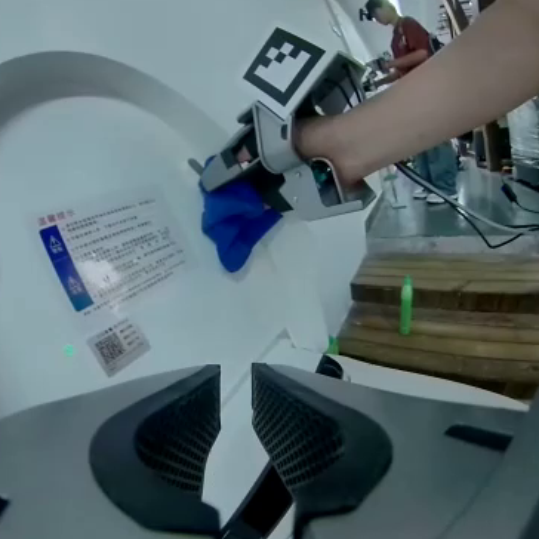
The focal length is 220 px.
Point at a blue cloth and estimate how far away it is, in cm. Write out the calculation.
Location: (236, 216)
Edges: (203, 194), (255, 243)
Span in the image = √((255 − 203)² + (243 − 194)²) = 71 px
Real span ≈ 9.0 cm
Depth = focal length × real span / span in the image = 220 × 9.0 / 71 = 27.9 cm
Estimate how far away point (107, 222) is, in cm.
20.5
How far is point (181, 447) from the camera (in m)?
0.072
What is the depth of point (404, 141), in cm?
14.2
